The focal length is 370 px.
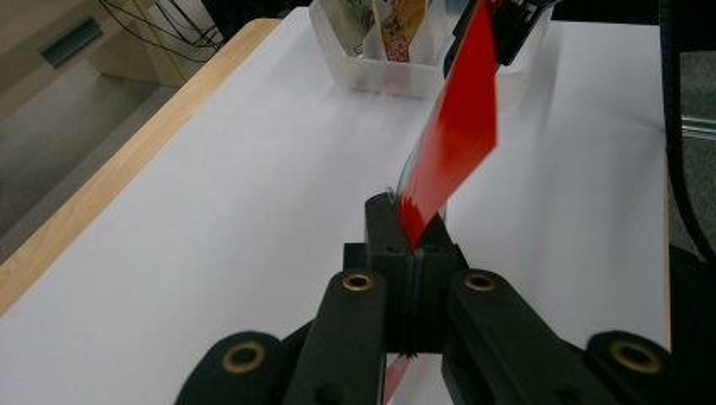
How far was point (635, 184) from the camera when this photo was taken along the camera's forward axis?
300 millimetres

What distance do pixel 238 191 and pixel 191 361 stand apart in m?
0.162

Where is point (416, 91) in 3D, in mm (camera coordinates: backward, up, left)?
(-400, 121, -63)

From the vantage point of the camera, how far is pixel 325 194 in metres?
0.349

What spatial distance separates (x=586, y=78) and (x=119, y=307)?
501mm

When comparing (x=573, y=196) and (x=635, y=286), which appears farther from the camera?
(x=573, y=196)

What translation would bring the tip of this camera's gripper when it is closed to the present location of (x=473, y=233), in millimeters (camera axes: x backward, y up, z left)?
(-184, -18, -84)

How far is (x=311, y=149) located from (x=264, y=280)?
149mm

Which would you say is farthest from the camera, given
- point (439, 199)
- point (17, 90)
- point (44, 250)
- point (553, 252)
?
point (17, 90)

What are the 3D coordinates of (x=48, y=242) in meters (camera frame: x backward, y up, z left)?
(-0.400, -0.044, 0.342)

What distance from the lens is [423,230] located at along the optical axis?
0.296 feet

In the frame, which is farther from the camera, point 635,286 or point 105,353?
point 105,353

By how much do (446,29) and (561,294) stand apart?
34.4cm

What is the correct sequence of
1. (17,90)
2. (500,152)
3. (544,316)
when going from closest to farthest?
(544,316) → (500,152) → (17,90)

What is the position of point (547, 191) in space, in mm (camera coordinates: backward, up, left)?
(-310, 9, -161)

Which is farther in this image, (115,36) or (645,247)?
(115,36)

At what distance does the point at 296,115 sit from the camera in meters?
0.423

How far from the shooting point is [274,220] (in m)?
0.341

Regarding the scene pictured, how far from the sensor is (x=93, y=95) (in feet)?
5.542

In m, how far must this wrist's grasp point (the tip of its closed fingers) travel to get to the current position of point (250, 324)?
0.215

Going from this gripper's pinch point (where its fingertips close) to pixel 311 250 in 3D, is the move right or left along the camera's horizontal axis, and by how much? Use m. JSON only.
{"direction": "left", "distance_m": 0.050}

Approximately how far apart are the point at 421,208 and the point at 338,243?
229 mm

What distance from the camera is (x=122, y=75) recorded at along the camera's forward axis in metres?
1.723

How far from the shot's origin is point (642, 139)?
1.067 feet

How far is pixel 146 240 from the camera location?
352mm

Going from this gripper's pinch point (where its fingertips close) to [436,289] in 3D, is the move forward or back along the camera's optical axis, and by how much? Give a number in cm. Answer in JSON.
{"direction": "back", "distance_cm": 3.0}

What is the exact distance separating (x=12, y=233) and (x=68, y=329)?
1.331 metres
